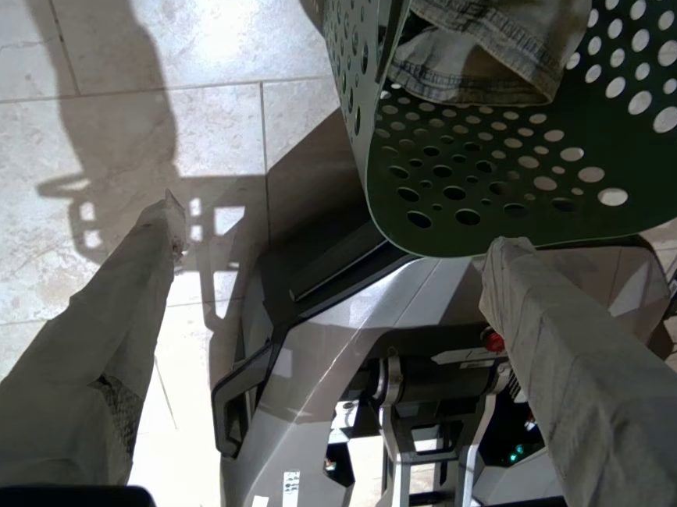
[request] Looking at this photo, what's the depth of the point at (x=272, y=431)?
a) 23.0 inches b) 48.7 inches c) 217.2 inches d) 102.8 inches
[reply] a
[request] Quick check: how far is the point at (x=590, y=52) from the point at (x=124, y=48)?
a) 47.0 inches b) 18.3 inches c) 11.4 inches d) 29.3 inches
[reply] b
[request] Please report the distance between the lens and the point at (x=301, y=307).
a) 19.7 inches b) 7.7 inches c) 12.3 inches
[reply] a
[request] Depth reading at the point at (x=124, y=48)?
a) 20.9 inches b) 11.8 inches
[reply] a
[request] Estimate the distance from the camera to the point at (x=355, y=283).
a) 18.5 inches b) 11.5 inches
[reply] a
